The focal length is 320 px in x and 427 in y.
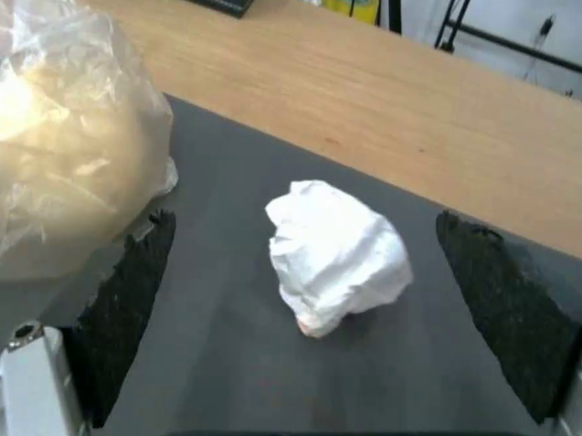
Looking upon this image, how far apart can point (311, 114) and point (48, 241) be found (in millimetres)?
203

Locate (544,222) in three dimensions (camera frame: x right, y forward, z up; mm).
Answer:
(211, 269, -3)

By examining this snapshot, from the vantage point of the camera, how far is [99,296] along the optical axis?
0.077 metres

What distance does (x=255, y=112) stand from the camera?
262 mm

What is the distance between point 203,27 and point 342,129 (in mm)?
170

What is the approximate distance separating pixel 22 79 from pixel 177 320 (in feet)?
0.317

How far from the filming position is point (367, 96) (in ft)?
1.042

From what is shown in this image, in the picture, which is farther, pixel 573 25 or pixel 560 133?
pixel 573 25

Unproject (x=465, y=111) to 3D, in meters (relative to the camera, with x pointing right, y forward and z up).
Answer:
(0.189, 0.350, 0.086)

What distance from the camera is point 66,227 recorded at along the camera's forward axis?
133mm

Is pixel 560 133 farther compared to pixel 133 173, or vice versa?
pixel 560 133

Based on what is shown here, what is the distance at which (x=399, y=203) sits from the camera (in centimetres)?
23.6

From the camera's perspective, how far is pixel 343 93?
1.026 feet

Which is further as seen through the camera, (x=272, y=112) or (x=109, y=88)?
(x=272, y=112)

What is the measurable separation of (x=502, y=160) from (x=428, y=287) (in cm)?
17.7

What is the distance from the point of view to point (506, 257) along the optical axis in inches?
3.64

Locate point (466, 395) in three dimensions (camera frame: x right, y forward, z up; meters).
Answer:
(0.090, 0.165, -0.069)

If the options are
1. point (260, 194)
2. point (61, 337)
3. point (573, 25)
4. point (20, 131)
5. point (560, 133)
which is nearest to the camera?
point (61, 337)

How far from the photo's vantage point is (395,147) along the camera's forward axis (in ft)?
0.915

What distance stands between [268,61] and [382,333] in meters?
0.227

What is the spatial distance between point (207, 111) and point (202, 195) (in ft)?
0.234

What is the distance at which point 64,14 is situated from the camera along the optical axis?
13.5 cm

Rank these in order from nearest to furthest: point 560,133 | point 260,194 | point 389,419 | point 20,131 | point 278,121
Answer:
point 20,131
point 389,419
point 260,194
point 278,121
point 560,133
